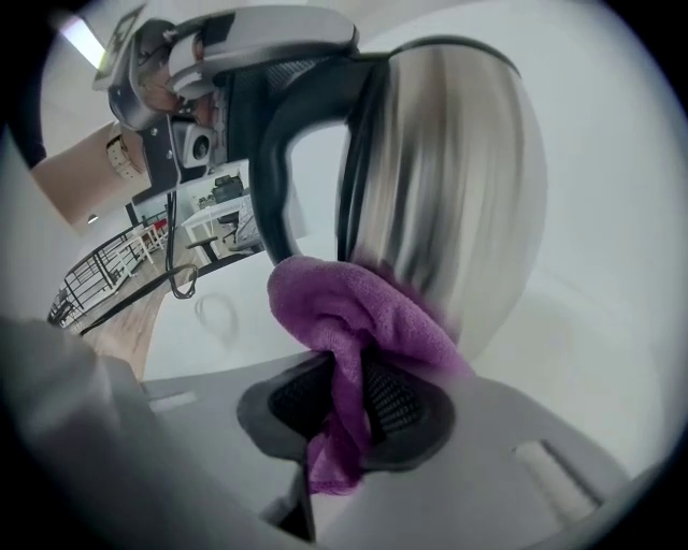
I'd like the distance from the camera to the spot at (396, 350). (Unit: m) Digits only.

0.093

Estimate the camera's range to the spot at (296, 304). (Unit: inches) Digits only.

4.1

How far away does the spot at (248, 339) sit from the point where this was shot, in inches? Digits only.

7.0

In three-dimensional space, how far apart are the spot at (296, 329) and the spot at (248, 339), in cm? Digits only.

12.8

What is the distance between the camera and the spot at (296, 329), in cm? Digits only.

10.4

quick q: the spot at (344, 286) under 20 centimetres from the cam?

yes

